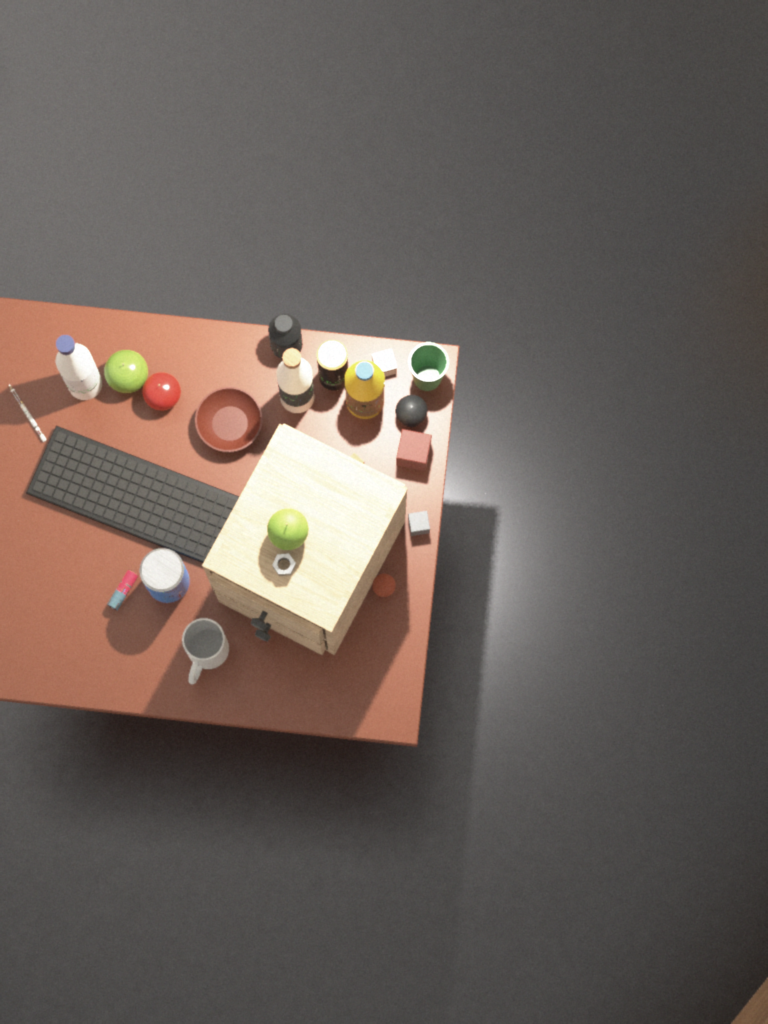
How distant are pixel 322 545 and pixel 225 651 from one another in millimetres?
291

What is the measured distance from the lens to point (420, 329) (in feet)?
14.318

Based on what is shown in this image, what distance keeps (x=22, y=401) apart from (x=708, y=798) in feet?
5.431

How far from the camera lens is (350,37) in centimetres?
451.8

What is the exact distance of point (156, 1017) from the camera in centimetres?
403.8

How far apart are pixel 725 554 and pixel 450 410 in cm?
101.2

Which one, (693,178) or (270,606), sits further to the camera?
(693,178)

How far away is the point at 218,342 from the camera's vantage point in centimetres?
352.0

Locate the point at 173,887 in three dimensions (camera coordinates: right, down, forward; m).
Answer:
(-0.432, 0.770, 4.095)

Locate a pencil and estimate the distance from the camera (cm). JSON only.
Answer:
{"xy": [27, 414], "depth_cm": 348.3}

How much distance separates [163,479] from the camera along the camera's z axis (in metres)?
3.447

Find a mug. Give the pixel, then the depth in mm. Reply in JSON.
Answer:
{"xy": [204, 646], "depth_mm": 3396}

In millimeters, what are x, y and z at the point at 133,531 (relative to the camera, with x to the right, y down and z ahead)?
(-430, 34, 3430)

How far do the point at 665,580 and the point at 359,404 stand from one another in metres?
1.103

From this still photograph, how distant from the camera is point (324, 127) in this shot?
14.662ft

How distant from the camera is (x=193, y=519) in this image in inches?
135.10

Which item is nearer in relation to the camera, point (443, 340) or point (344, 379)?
point (344, 379)

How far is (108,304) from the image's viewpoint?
4.374 meters

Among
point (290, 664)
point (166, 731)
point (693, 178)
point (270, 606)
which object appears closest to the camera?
point (270, 606)
